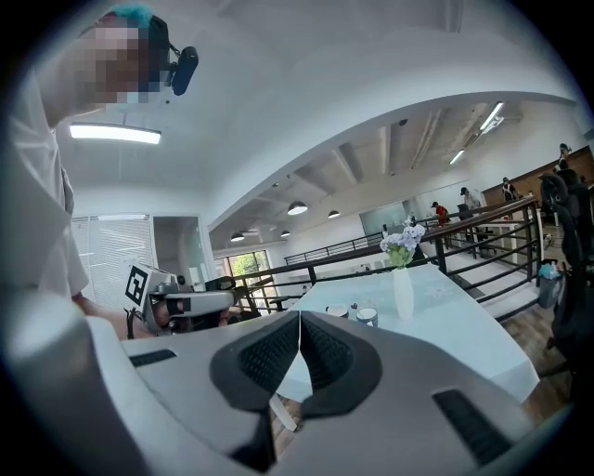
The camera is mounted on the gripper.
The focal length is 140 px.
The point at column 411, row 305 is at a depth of 0.44 metres.
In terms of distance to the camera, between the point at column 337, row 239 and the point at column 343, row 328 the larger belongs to the point at column 337, row 239.
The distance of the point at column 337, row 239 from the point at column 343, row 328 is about 6.62 metres.
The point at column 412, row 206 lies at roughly 5.09 metres from the camera.
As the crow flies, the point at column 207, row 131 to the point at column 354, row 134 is 2.35 metres.
